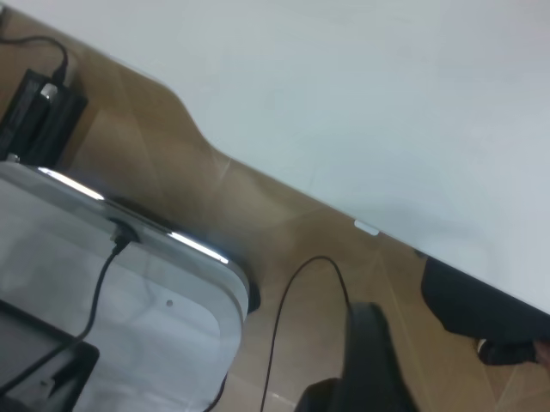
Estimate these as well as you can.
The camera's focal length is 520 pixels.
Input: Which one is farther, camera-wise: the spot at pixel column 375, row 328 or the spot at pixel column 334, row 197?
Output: The spot at pixel column 334, row 197 is the more distant one.
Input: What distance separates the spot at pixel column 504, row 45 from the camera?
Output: It's 13.6 in away.
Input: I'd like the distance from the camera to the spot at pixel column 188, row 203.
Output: The camera is 45.2 in from the spot at pixel column 188, row 203.
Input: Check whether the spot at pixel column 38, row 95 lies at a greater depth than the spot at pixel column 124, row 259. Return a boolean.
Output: true
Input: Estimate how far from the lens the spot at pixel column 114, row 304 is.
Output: Maybe 31.5 in.
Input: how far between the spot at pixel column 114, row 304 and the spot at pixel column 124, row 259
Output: The distance is about 2.7 in.
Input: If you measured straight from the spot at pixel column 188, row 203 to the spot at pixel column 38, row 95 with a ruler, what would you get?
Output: Somewhere around 14.7 in.
